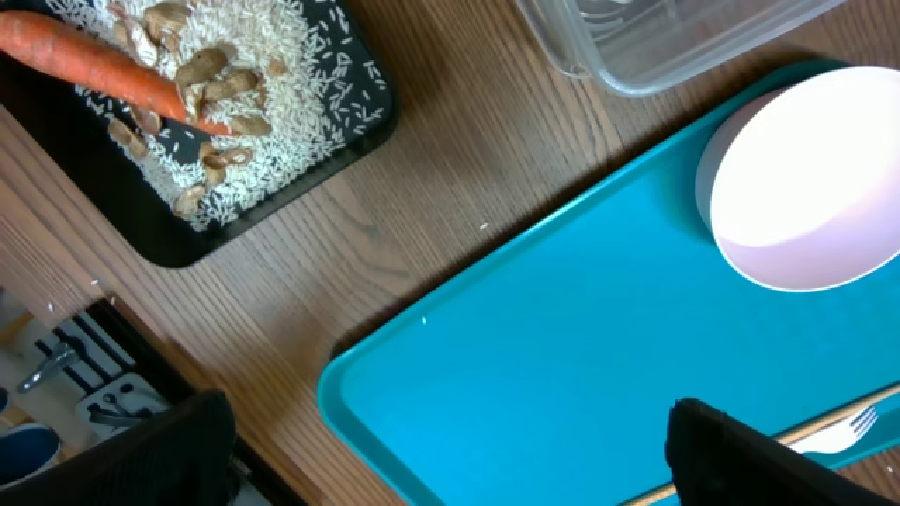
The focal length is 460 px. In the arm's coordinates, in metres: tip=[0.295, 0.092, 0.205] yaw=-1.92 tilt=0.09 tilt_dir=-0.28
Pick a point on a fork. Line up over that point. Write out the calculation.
Fork: at (838, 436)
Spot straight below the gripper: (453, 187)
Gap right in the image: about 0.300 m
Gap up in the image: about -0.188 m
Image right, in the arm's axes = (cos(yaw), sin(yaw)) = (cos(-1.92), sin(-1.92)) = (-0.342, -0.940)
Image up, in the arm's axes = (-sin(yaw), cos(yaw)) = (0.940, -0.342)
Move = gap right * image right + gap up * image up = 0.300 * (-0.342, -0.940) + (-0.188) * (0.940, -0.342) = (-0.279, -0.218) m
Target = tip + move = (0.295, 0.092) + (-0.279, -0.218) = (0.016, -0.126) m
Distance to move = sqrt((-0.279)^2 + (-0.218)^2) = 0.354 m
Lined up already (within 0.02 m)? 0.354 >= 0.02, so no
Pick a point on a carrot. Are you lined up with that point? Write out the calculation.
Carrot: at (61, 51)
Spot straight below the gripper: (453, 187)
Gap right in the image: about -0.214 m
Gap up in the image: about 0.079 m
Image right, in the arm's axes = (cos(yaw), sin(yaw)) = (cos(-1.92), sin(-1.92)) = (-0.342, -0.940)
Image up, in the arm's axes = (-sin(yaw), cos(yaw)) = (0.940, -0.342)
Move = gap right * image right + gap up * image up = -0.214 * (-0.342, -0.940) + 0.079 * (0.940, -0.342) = (0.147, 0.174) m
Target = tip + move = (0.295, 0.092) + (0.147, 0.174) = (0.442, 0.266) m
Distance to move = sqrt(0.147^2 + 0.174^2) = 0.228 m
Lined up (within 0.02 m)? 0.228 >= 0.02, so no
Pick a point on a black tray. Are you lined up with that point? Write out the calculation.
Black tray: at (42, 100)
Spot straight below the gripper: (453, 187)
Gap right in the image: about -0.249 m
Gap up in the image: about 0.052 m
Image right, in the arm's axes = (cos(yaw), sin(yaw)) = (cos(-1.92), sin(-1.92)) = (-0.342, -0.940)
Image up, in the arm's axes = (-sin(yaw), cos(yaw)) = (0.940, -0.342)
Move = gap right * image right + gap up * image up = -0.249 * (-0.342, -0.940) + 0.052 * (0.940, -0.342) = (0.134, 0.216) m
Target = tip + move = (0.295, 0.092) + (0.134, 0.216) = (0.429, 0.308) m
Distance to move = sqrt(0.134^2 + 0.216^2) = 0.254 m
Lined up (within 0.02 m)? 0.254 >= 0.02, so no
